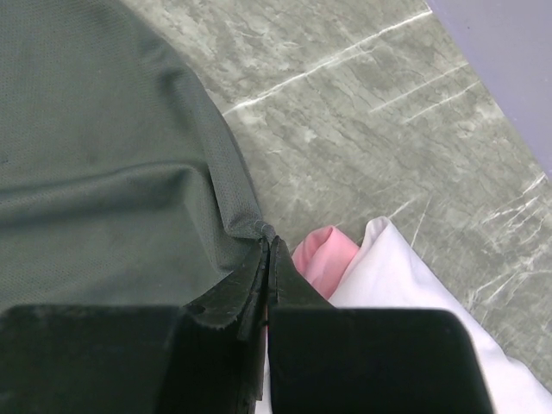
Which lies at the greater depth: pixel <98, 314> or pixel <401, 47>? pixel <401, 47>
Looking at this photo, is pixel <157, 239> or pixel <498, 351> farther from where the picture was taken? pixel <498, 351>
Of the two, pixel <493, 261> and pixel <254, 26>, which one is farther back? pixel <493, 261>
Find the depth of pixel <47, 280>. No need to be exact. 17 cm
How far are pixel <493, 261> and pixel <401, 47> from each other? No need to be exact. 18 cm
